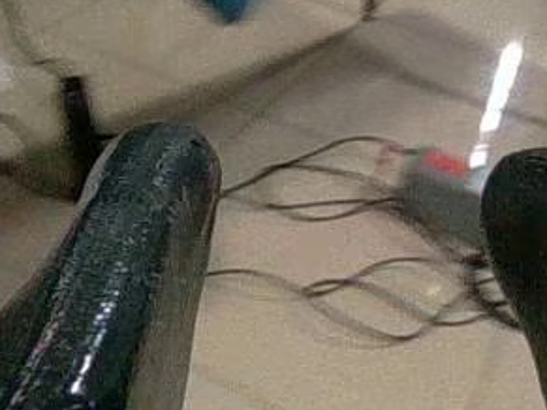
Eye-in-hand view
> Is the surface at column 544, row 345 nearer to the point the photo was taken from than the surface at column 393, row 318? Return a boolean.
True
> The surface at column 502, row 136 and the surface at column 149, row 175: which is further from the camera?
surface at column 502, row 136
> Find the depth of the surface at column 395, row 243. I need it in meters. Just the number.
1.093
